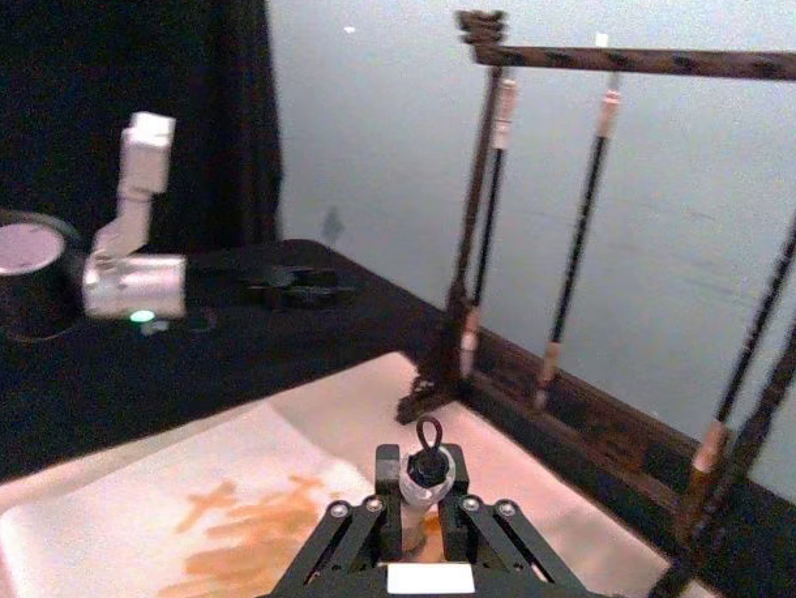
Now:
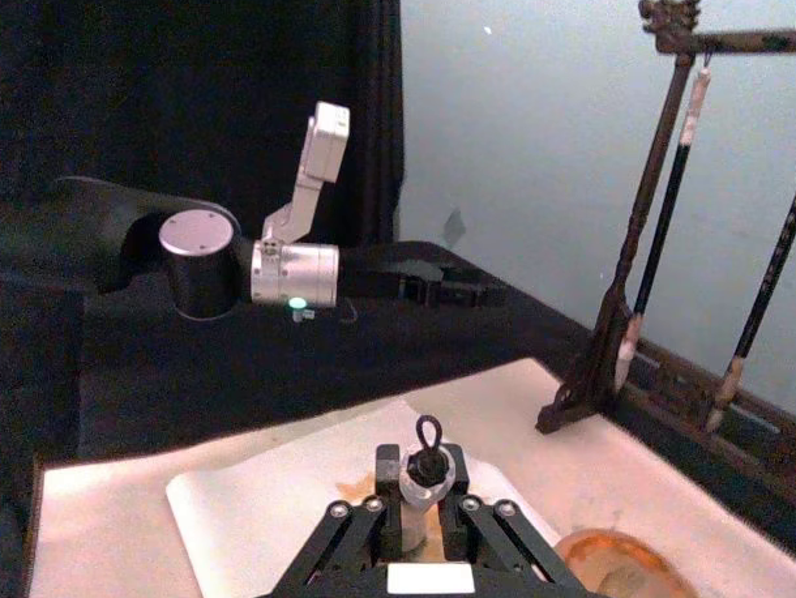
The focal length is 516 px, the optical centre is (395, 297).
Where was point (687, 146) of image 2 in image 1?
[500, 150]
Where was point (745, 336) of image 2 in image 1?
[555, 322]
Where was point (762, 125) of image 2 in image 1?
[581, 128]
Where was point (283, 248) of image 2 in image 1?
[119, 261]
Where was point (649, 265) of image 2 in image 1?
[479, 261]
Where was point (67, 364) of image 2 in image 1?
out of view
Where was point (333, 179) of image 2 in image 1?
[159, 190]
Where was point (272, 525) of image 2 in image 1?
[114, 548]
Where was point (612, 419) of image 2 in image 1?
[468, 405]
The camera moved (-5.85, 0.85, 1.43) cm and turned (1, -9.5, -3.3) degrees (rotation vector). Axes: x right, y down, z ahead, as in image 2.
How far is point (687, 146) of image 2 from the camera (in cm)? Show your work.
Match in image 1: (500, 150)
Lens distortion: small
Without the rotation = (500, 150) rotated by (-1, 9.5, 3.3) degrees = (601, 162)
Parallax in x = 601 - 687 = -86 px
Pixels from centre = 601 - 395 = 206 px
Depth = (focal length * move right - pixels from centre * move ahead) / parallax = (516 * (-5.85) - 206 * 1.43) / (-86) = (-3018.6 - 294.58) / (-86) = -3313.18 / (-86) = 38.5 cm
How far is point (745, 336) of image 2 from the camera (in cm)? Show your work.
Match in image 1: (555, 322)
Lens distortion: small
Without the rotation = (555, 322) rotated by (-1, 9.5, 3.3) degrees = (653, 345)
Parallax in x = 653 - 745 = -92 px
Pixels from centre = 653 - 395 = 258 px
Depth = (focal length * move right - pixels from centre * move ahead) / parallax = (516 * (-5.85) - 258 * 1.43) / (-92) = (-3018.6 - 368.94) / (-92) = -3387.54 / (-92) = 36.8 cm
